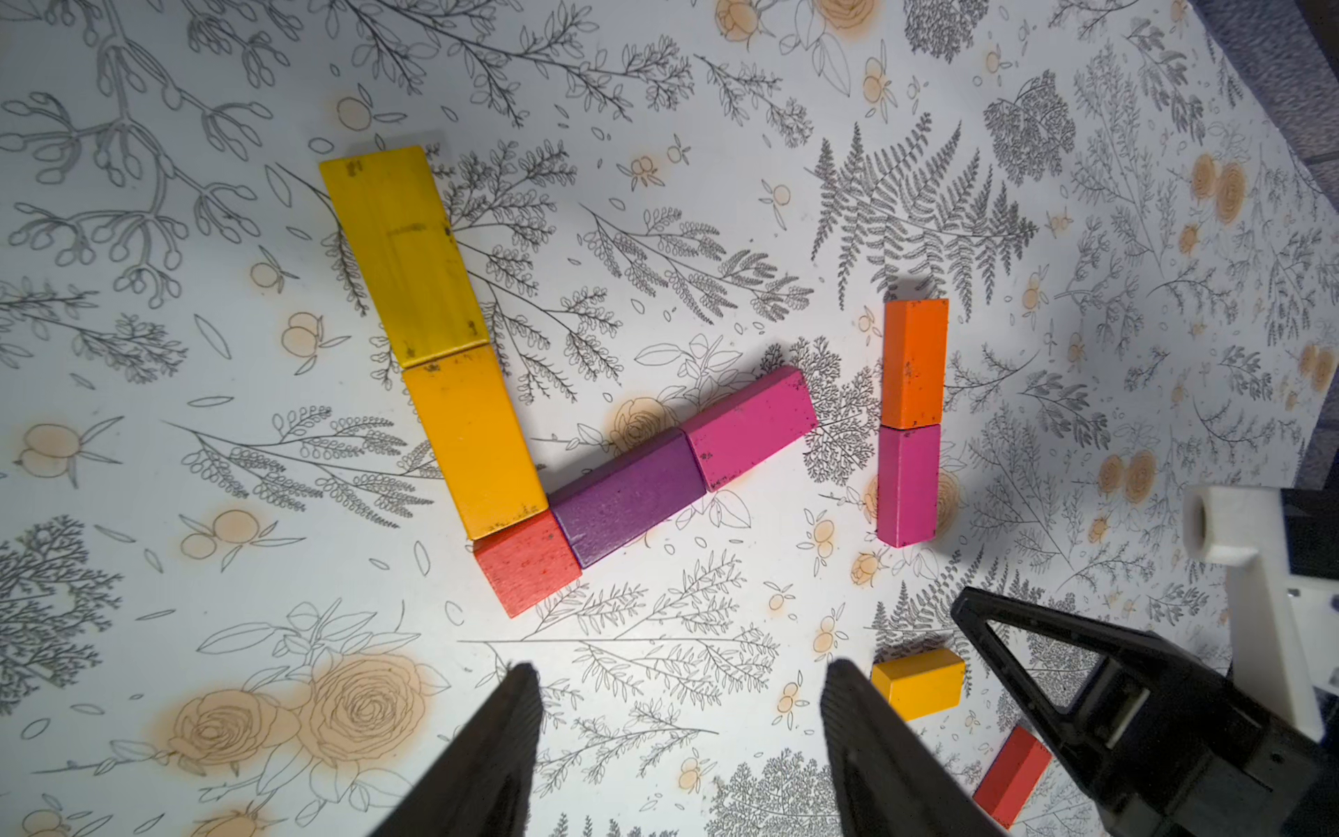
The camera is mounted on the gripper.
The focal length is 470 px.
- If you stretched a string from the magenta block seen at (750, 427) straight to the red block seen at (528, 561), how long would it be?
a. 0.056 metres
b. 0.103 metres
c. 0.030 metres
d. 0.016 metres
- b
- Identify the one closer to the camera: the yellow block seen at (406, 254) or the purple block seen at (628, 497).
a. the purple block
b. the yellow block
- b
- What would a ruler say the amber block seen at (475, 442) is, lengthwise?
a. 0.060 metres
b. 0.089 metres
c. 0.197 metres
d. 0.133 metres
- a
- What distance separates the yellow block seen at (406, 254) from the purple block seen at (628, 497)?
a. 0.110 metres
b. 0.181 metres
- a
